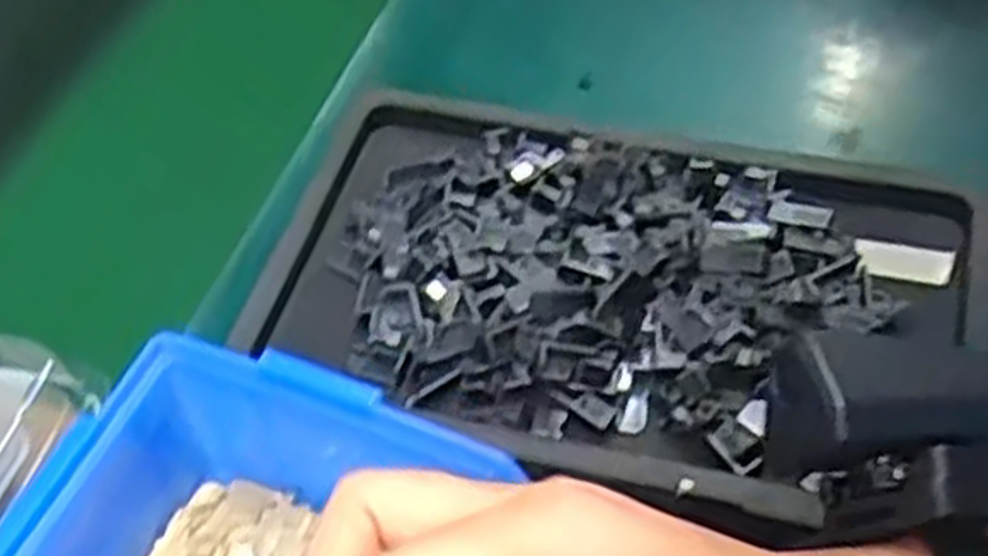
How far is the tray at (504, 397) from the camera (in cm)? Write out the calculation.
Opposite edges: (338, 143), (960, 341)
True size ≈ 23.3 cm
Size in pixels = √((960 - 338)² + (341 - 143)²) = 653 px
Focal length ≈ 1160 px
Distance from the camera = focal length · true size / size in pixels = 1160 · 23.3 / 653 = 41.4 cm
